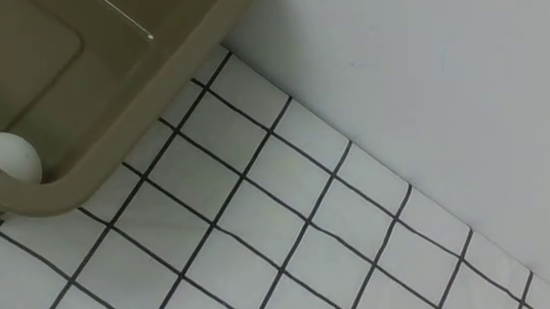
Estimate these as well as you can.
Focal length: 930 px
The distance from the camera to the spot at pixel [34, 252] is 48.4 centimetres.
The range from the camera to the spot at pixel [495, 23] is 50.9 centimetres.
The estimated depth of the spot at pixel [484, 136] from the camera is 56.6 centimetres.
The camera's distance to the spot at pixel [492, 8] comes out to 50.4 centimetres.
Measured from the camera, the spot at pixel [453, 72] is 54.3 centimetres away.
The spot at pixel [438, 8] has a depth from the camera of 51.9 centimetres.
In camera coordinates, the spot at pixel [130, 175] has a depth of 53.2 centimetres.
